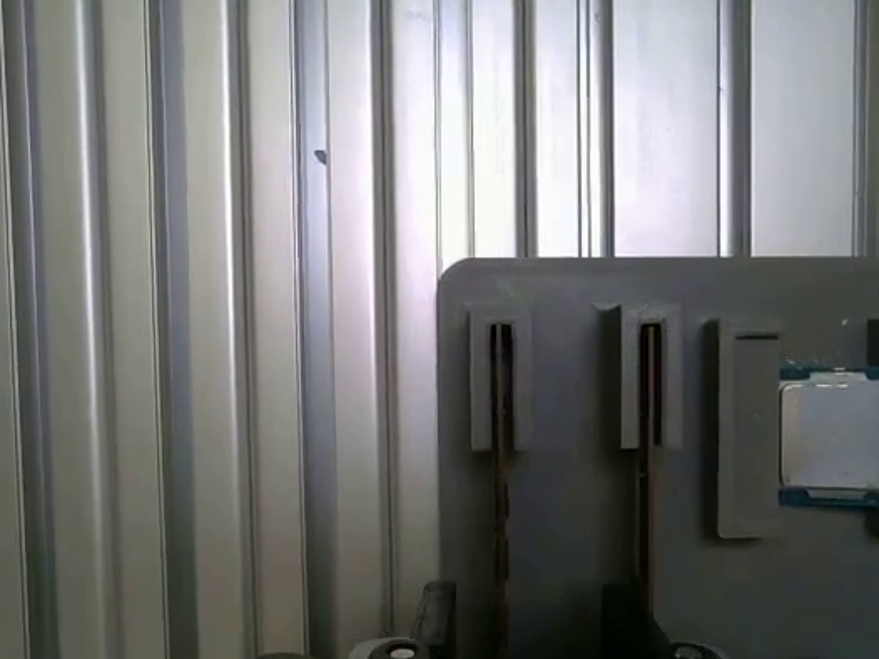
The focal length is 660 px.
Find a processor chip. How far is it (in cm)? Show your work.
Position in the image: (844, 417)
Opposite edges: (847, 370), (847, 505)
Span in the image = 505 - 370 = 135 px
True span: about 3.7 cm
Depth = focal length * true span / span in the image = 660 * 3.7 / 135 = 18.1 cm
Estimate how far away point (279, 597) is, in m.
0.19
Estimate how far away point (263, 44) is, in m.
0.18
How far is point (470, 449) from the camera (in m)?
0.18
